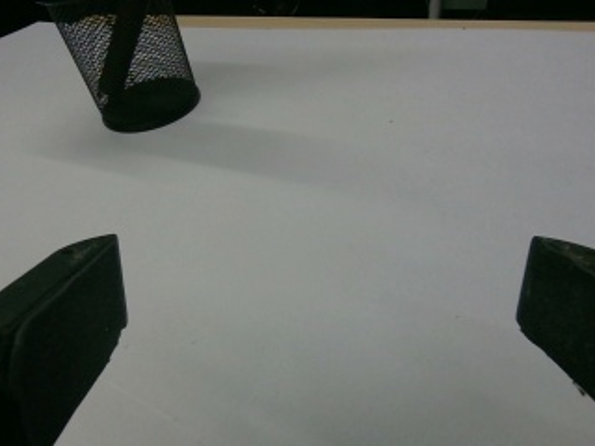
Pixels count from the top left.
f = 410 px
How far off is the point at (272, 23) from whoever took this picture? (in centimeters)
51.0 centimeters
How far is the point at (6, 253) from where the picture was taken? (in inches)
8.8 inches
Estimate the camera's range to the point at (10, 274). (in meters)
0.212 meters
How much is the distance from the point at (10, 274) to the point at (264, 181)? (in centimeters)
14.9 centimeters
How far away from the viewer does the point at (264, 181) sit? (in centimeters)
24.3 centimeters
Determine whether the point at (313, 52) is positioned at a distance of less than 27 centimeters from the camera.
no
